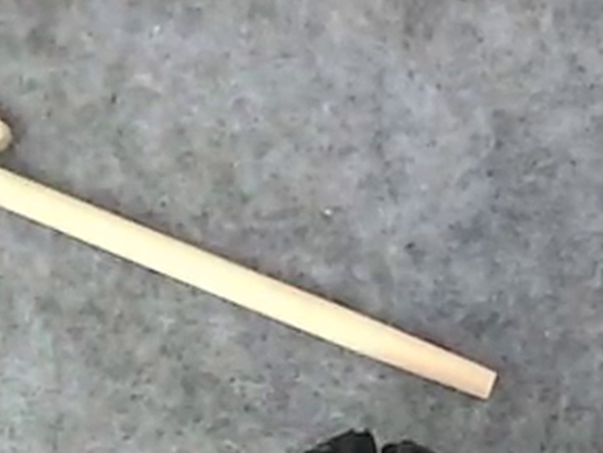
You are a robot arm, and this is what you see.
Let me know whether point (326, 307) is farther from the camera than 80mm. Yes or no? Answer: yes
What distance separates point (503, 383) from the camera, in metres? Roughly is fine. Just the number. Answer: 0.14
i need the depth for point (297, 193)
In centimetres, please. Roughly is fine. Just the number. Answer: 15
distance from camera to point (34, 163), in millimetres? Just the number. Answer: 161
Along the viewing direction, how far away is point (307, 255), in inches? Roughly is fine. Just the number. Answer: 6
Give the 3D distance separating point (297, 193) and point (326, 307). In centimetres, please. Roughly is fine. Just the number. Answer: 2
